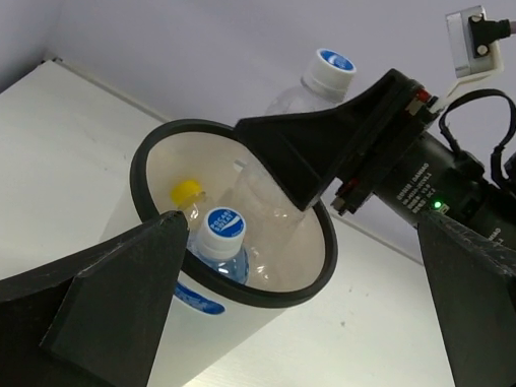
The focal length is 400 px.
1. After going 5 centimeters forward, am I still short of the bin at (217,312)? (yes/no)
No.
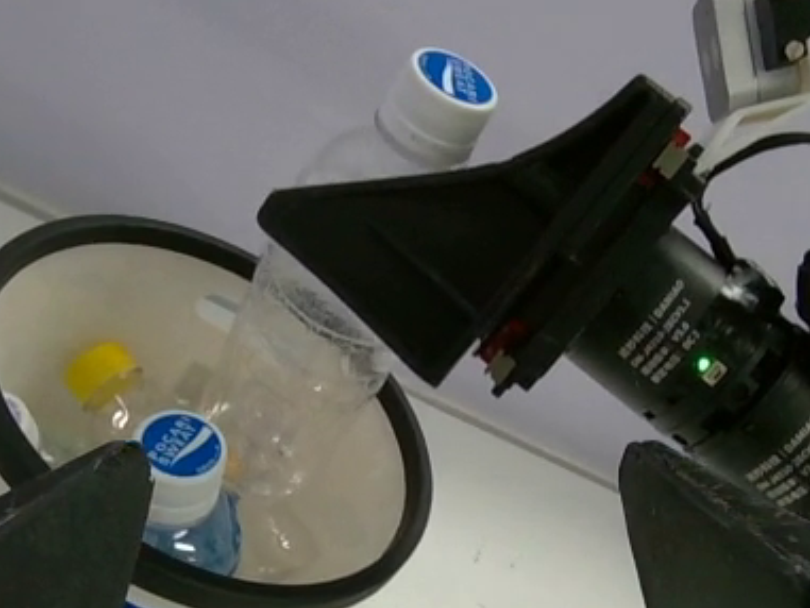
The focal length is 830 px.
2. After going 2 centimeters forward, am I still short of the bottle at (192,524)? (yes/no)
Yes.
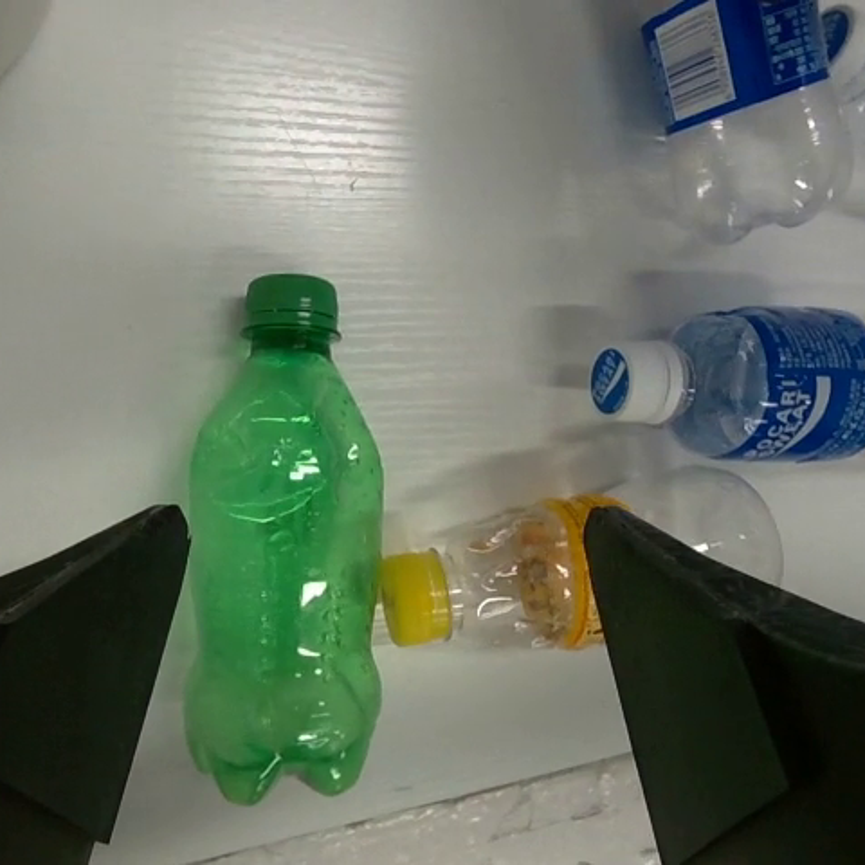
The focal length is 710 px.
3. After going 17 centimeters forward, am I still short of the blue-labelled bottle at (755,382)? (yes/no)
No.
